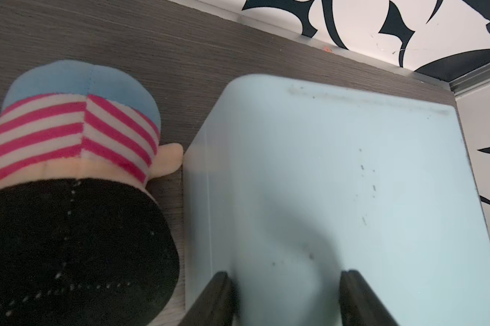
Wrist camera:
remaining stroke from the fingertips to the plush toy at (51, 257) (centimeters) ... 1.3
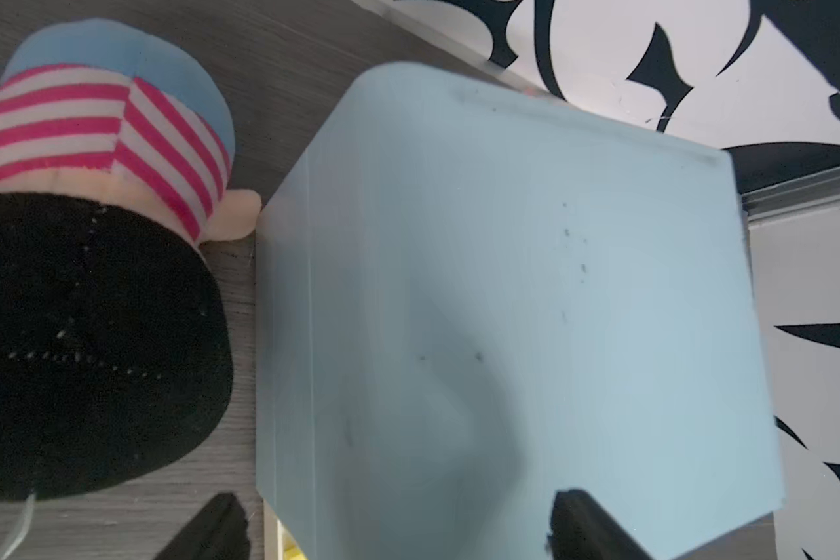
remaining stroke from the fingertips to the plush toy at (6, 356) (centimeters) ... 3.2
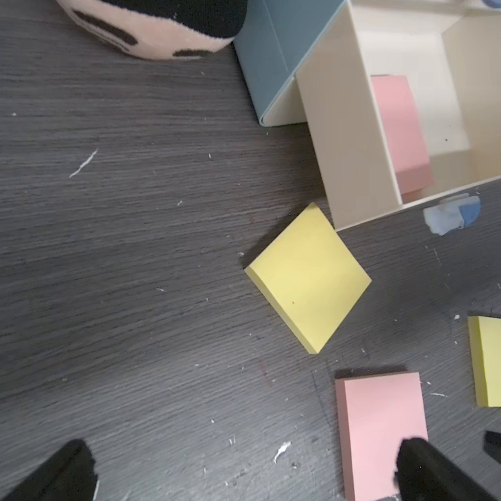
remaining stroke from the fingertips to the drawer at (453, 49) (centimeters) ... 25.5
